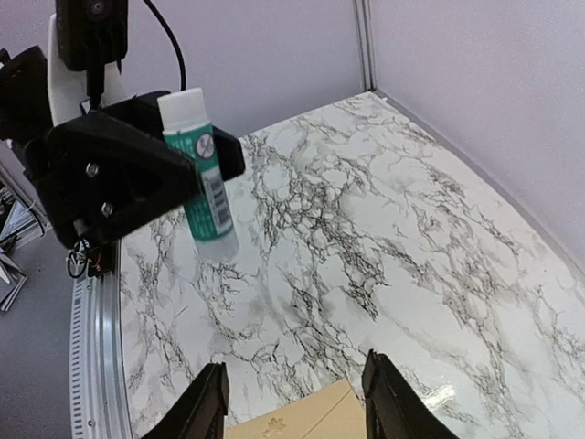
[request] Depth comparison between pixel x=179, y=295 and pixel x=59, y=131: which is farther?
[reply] Pixel x=179, y=295
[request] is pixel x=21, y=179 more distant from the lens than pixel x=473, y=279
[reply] Yes
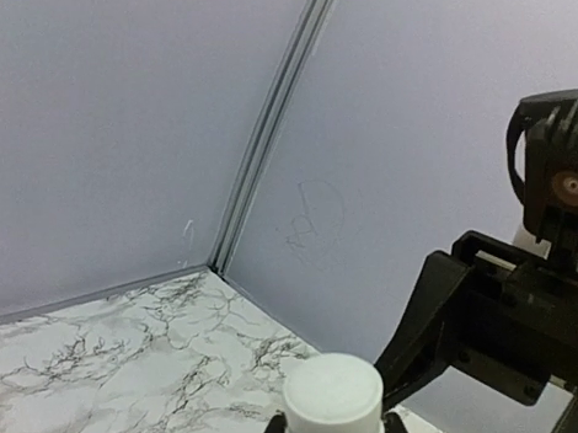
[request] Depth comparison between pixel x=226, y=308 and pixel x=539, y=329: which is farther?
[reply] Pixel x=226, y=308
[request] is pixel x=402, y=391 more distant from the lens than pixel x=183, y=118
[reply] No
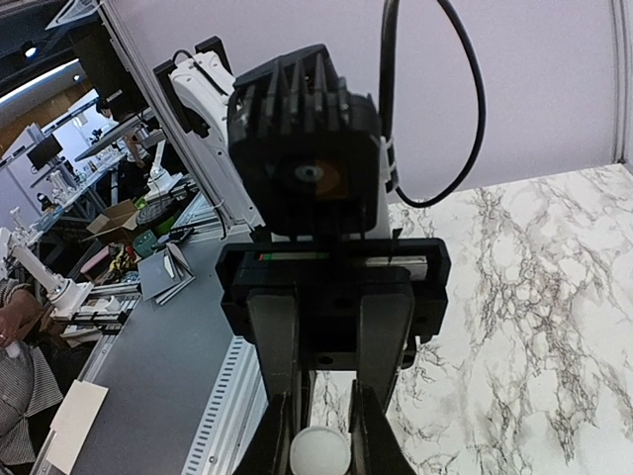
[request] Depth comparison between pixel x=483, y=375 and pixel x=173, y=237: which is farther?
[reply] Pixel x=173, y=237
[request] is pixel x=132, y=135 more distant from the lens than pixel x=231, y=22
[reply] Yes
